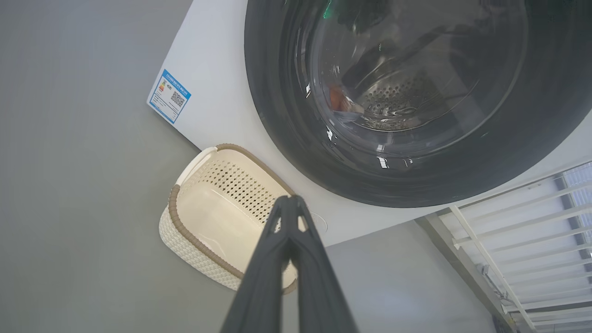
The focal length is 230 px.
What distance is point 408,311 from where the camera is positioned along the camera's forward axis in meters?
0.860

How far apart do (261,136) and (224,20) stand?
0.211 m

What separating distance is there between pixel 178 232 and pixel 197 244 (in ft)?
0.100

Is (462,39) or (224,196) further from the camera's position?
(224,196)

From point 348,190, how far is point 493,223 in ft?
4.453

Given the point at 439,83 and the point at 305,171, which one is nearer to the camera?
the point at 439,83

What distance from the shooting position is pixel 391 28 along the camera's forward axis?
32.5cm

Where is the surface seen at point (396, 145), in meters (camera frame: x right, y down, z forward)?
(0.183, -0.028, 0.411)

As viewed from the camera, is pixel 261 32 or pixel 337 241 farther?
pixel 337 241

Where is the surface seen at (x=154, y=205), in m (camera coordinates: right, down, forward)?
(-0.252, 0.080, 0.397)

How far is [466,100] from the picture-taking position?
0.337 metres

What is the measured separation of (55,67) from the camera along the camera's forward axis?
37.5 cm

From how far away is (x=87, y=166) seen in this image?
13.74 inches

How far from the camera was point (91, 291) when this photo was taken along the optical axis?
28.6 cm

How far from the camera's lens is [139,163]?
41.3 cm

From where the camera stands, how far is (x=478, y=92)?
32.3cm

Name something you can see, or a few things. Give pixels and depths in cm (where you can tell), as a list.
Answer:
- basket [221, 217]: 49.2 cm
- white railing [518, 217]

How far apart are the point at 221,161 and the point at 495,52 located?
492 mm
